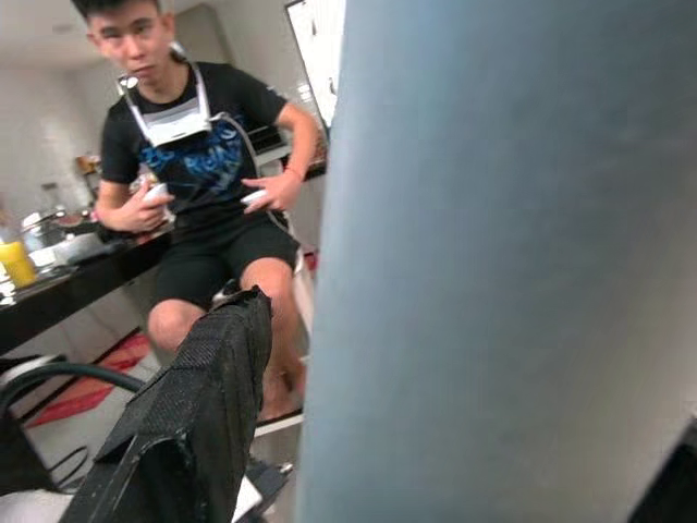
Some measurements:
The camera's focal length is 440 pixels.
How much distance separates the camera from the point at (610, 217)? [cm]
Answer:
Approximately 4.7cm.
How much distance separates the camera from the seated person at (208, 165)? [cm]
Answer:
Approximately 118.1cm.
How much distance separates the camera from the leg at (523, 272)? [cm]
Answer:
Approximately 4.9cm.
